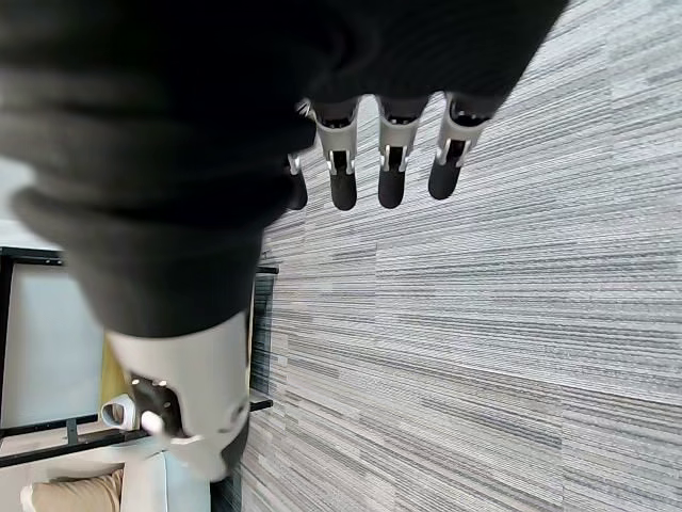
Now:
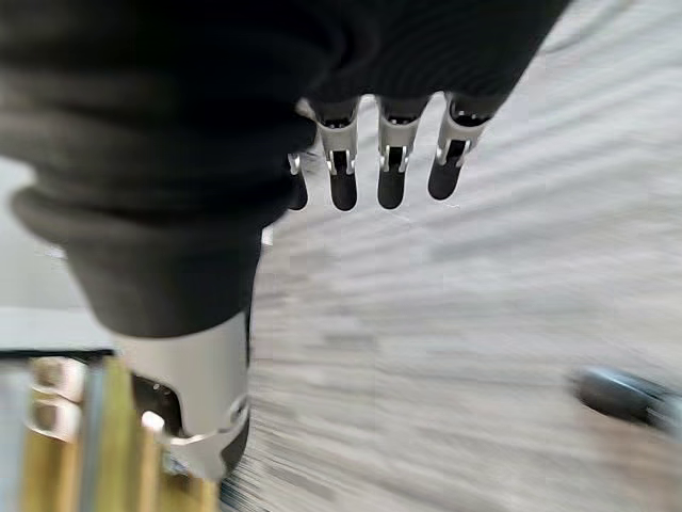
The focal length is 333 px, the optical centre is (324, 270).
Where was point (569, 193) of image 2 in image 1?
[532, 101]
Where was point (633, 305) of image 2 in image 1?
[571, 193]
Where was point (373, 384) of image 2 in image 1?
[370, 286]
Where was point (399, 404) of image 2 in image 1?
[389, 299]
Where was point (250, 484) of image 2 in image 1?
[277, 378]
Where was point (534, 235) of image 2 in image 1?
[501, 142]
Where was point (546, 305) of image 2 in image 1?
[505, 202]
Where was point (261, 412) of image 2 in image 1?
[285, 321]
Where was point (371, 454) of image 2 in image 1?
[367, 341]
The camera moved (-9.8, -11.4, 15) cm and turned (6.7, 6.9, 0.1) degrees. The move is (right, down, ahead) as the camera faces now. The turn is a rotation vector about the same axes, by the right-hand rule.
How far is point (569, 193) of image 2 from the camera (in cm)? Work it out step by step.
Match in image 1: (532, 101)
Lens distortion: small
Corrected for the turn = (532, 101) rotated by (-6.7, -6.9, -0.1) degrees = (471, 156)
Parallax in x = 471 − 569 = -98 px
Pixels from centre = 471 − 324 = 147 px
Depth = (focal length × move right − pixels from centre × move ahead) / parallax = (333 × (-9.8) − 147 × 15) / (-98) = (-3263.4 − 2205) / (-98) = -5468.4 / (-98) = 55.8 cm
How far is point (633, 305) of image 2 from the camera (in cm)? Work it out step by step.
Match in image 1: (571, 193)
Lens distortion: small
Corrected for the turn = (571, 193) rotated by (-6.7, -6.9, -0.1) degrees = (510, 237)
Parallax in x = 510 − 633 = -123 px
Pixels from centre = 510 − 324 = 186 px
Depth = (focal length × move right − pixels from centre × move ahead) / parallax = (333 × (-9.8) − 186 × 15) / (-123) = (-3263.4 − 2790) / (-123) = -6053.4 / (-123) = 49.2 cm
